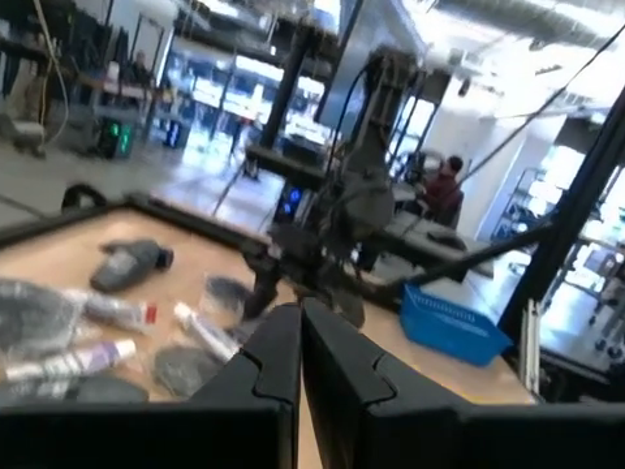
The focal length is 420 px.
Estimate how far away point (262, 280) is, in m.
0.539
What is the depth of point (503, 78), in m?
3.753
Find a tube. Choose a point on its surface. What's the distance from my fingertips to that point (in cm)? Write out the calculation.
Where the fingertips would meet: at (296, 312), depth ~ 11.0 cm
Tube: at (90, 360), depth ~ 35.5 cm
Ahead = object depth - fingertip depth = 35.5 - 11.0 = 24.5 cm
Right of the fingertips ~ -15.1 cm
Down from the fingertips ~ 8.3 cm
Straight-line distance = sqrt(ahead**2 + right**2 + down**2) = sqrt(24.5**2 + (-15.1)**2 + 8.3**2) = 30.0 cm
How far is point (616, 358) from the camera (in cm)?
78.5
